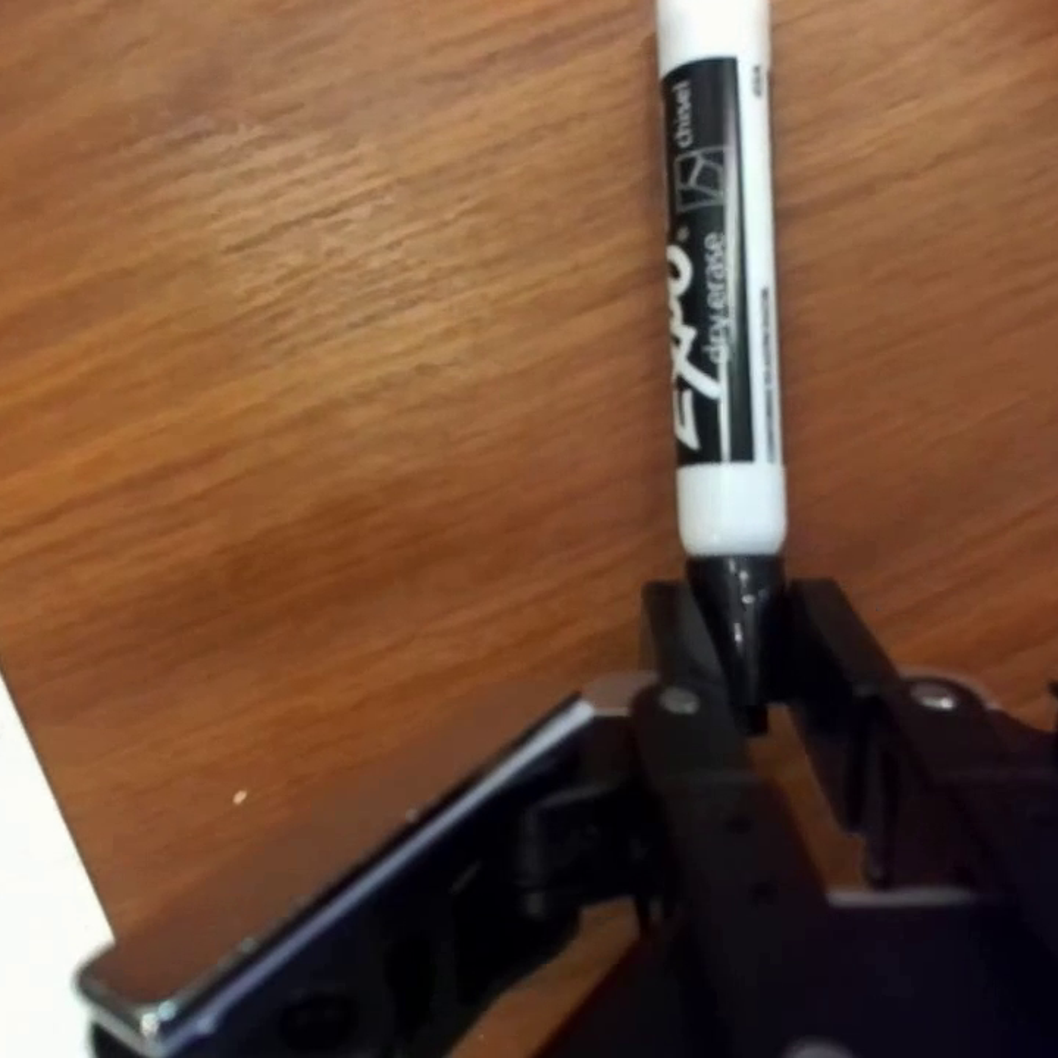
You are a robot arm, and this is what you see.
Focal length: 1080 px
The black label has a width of 0.4 inches.
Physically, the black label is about 2.4 inches in length.
